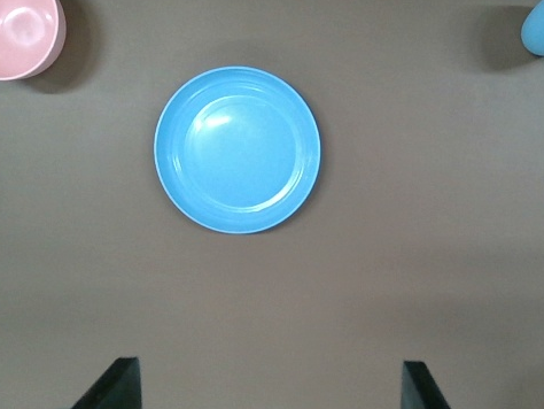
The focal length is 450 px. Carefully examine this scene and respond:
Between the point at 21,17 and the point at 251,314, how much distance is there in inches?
17.90

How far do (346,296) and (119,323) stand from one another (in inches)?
11.77

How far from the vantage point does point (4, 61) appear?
548 millimetres

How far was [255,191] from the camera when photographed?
0.55 meters

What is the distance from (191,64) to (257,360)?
1.267 feet

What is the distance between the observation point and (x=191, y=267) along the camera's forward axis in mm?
580

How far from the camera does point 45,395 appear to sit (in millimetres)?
617

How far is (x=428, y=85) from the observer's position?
20.92 inches

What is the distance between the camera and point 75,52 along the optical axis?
22.07 inches

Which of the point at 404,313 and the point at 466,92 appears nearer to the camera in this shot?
the point at 466,92

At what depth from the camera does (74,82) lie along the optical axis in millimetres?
565

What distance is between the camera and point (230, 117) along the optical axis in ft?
1.79

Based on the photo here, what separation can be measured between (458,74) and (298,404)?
0.47 meters

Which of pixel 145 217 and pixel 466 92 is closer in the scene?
pixel 466 92

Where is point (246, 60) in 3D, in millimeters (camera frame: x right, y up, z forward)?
(-31, 175, 546)

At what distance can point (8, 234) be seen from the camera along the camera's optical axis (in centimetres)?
59.4

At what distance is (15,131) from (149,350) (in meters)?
0.33

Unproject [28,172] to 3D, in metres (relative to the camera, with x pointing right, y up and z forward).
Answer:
(-0.307, 0.040, 0.582)

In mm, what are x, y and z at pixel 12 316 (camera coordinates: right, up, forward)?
(-342, -148, 607)

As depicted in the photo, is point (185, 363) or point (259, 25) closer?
point (259, 25)

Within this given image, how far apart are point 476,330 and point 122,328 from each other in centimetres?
46.7
